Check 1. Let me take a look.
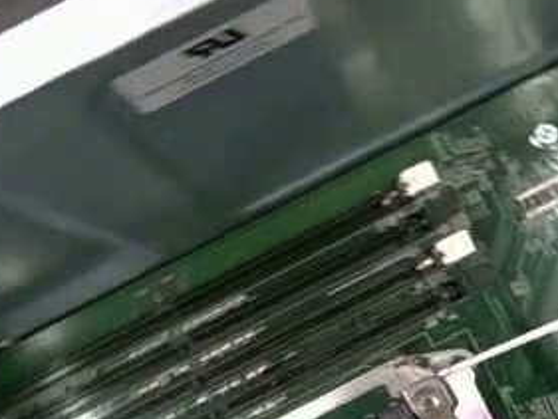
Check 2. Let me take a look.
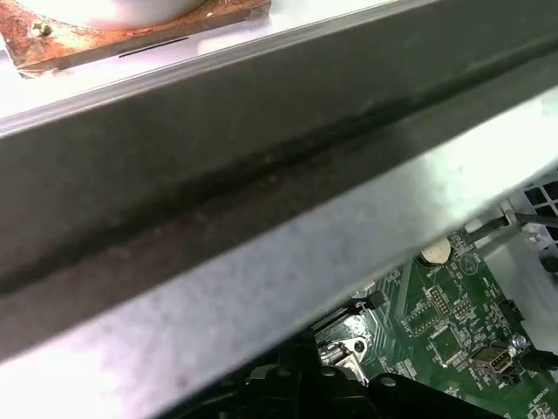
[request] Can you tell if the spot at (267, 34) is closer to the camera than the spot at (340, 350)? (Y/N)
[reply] N.
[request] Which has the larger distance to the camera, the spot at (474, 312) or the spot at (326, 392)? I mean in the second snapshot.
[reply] The spot at (474, 312).
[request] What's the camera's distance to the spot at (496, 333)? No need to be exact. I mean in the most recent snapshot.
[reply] 195 mm.
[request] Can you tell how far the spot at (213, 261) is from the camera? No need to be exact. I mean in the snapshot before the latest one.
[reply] 225 mm.
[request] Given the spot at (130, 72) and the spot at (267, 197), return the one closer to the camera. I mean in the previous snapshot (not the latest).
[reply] The spot at (130, 72).
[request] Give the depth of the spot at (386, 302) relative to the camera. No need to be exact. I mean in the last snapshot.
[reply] 184 mm.
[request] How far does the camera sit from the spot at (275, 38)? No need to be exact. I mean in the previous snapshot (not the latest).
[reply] 124 mm.
